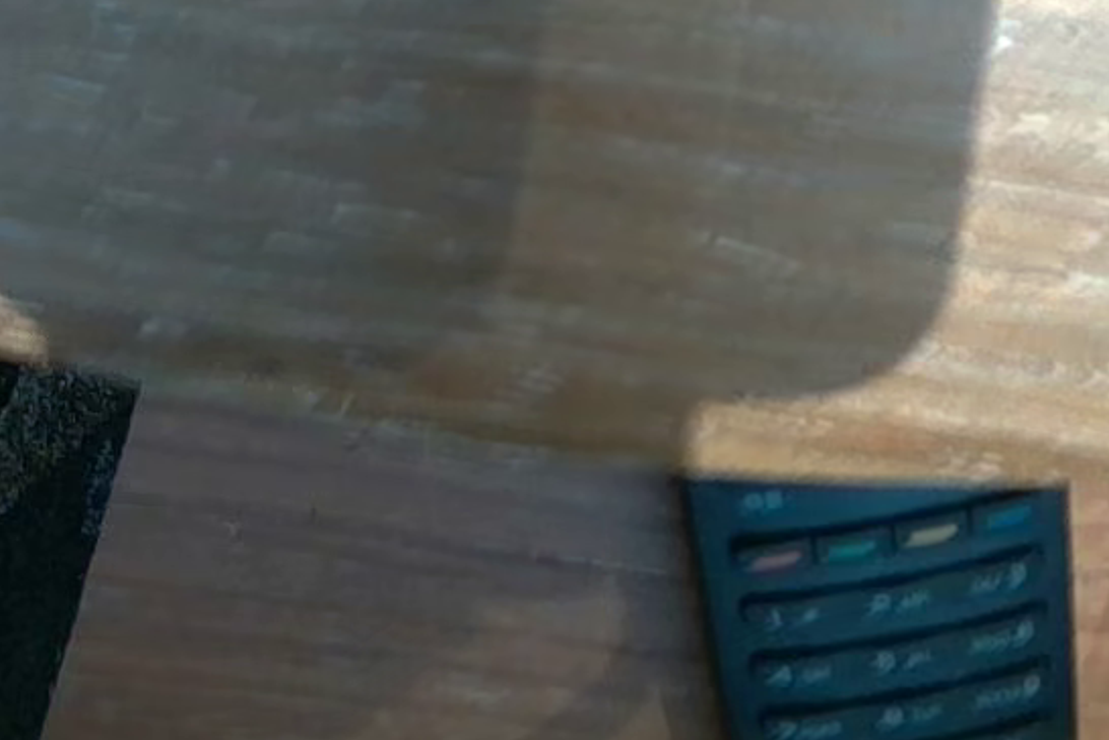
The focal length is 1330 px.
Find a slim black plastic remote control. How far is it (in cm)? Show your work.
Pixel: (894, 673)
Endpoints: (717, 691), (1072, 681)
Size in pixels = √((1072 - 717)² + (691 - 681)²) = 355 px
Actual size ≈ 4.7 cm
Depth = focal length · actual size / size in pixels = 1330 · 4.7 / 355 = 17.6 cm
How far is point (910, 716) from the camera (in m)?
0.17
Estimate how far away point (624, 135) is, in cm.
6.3
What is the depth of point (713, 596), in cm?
17.0
